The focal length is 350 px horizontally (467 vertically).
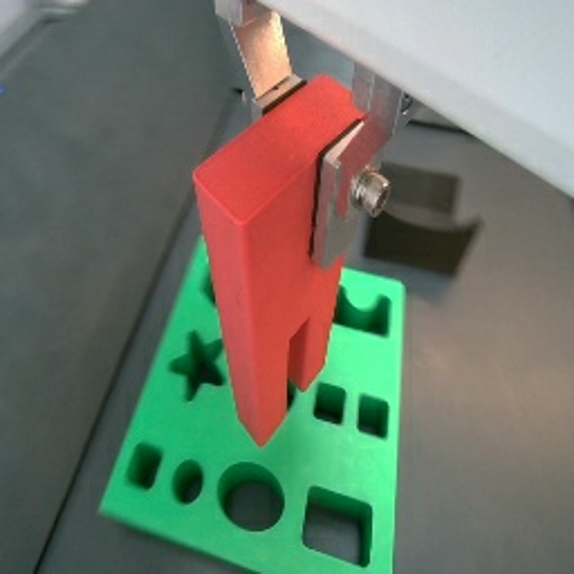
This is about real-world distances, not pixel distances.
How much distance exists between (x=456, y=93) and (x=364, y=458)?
267 mm

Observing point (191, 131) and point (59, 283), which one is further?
point (191, 131)

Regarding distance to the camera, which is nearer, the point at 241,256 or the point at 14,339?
the point at 241,256

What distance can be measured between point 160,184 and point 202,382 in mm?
214

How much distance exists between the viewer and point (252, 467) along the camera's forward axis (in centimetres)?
29.9

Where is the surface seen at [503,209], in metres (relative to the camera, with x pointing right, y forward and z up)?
(0.313, 0.488, 0.084)

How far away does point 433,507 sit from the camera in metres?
0.321

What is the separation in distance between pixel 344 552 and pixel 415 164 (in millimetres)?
416

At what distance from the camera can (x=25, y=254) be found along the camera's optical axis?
1.057 feet

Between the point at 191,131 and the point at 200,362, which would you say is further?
the point at 191,131

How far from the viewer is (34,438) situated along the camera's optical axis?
0.307m

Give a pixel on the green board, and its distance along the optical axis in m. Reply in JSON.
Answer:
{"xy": [371, 460], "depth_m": 0.292}

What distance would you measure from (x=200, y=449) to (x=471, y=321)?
32.1 centimetres

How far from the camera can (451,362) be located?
1.268ft

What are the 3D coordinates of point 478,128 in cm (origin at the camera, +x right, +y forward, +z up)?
(3.8, 6.6, 2.3)

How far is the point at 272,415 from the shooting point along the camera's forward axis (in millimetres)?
206

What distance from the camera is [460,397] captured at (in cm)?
36.8

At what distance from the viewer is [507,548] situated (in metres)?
0.307
